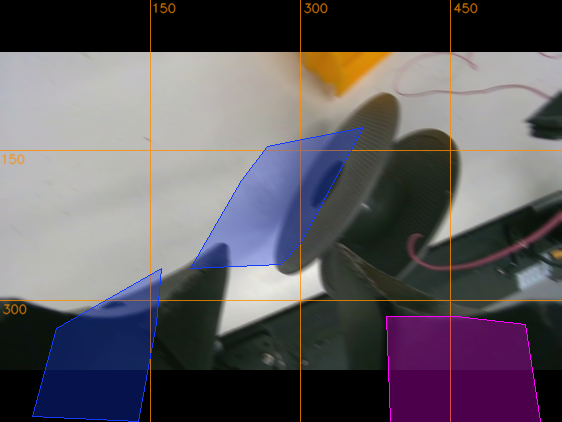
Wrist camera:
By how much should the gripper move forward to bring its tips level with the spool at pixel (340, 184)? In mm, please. 99
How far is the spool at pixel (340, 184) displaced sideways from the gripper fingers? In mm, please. 49 right
